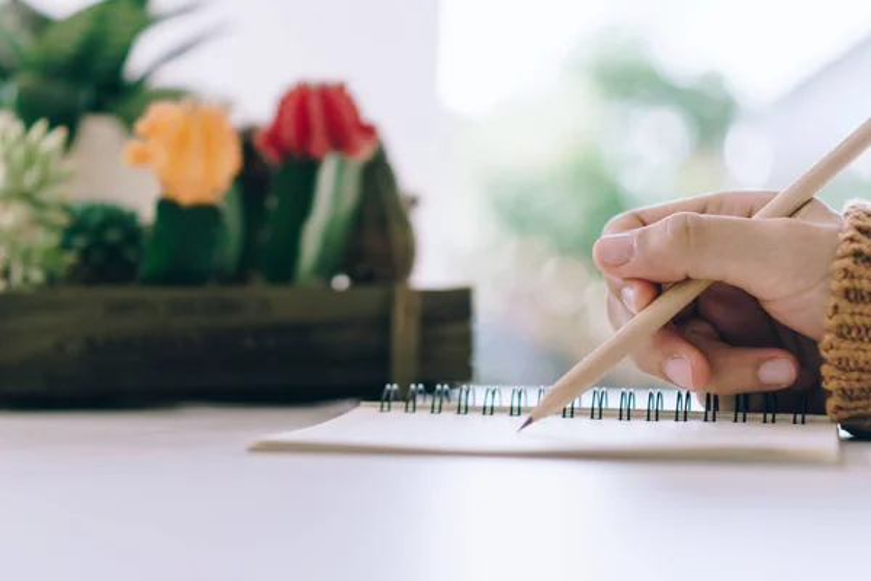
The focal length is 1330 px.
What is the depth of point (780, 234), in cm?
43.9
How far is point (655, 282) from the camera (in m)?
0.465
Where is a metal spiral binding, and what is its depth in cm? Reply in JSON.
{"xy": [594, 404], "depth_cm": 47.3}
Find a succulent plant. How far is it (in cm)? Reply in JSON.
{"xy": [304, 177], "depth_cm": 64.4}
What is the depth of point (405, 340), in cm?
60.5
